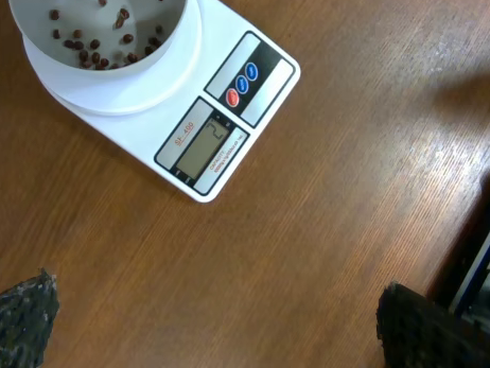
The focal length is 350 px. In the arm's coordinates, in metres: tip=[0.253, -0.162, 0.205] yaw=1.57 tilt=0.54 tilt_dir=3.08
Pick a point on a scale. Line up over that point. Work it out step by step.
Scale: at (186, 114)
Spot straight below the gripper: (213, 234)
Offset right in the picture ≈ -0.024 m
Offset up in the picture ≈ 0.103 m
Picture right, in the arm's axes = (cos(yaw), sin(yaw)) = (cos(1.57), sin(1.57)) = (0.001, 1.000)
Picture up, in the arm's axes = (-sin(yaw), cos(yaw)) = (-1.000, 0.001)
Move = offset right × picture right + offset up × picture up = -0.024 × (0.001, 1.000) + 0.103 × (-1.000, 0.001) = (-0.103, -0.024) m
Goal = tip + move = (0.253, -0.162) + (-0.103, -0.024) = (0.150, -0.186) m
Distance to move = √((-0.103)² + (-0.024)²) = 0.106 m
Already lined up (within 0.02 m)? 0.106 ≥ 0.02, so no
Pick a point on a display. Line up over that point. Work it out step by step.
Display: at (214, 133)
Spot straight below the gripper: (213, 234)
Offset right in the picture ≈ 0.001 m
Offset up in the picture ≈ 0.088 m
Picture right, in the arm's axes = (cos(yaw), sin(yaw)) = (cos(1.57), sin(1.57)) = (0.001, 1.000)
Picture up, in the arm's axes = (-sin(yaw), cos(yaw)) = (-1.000, 0.001)
Move = offset right × picture right + offset up × picture up = 0.001 × (0.001, 1.000) + 0.088 × (-1.000, 0.001) = (-0.088, 0.001) m
Goal = tip + move = (0.253, -0.162) + (-0.088, 0.001) = (0.165, -0.161) m
Distance to move = √((-0.088)² + 0.001²) = 0.088 m
Already lined up (within 0.02 m)? 0.088 ≥ 0.02, so no
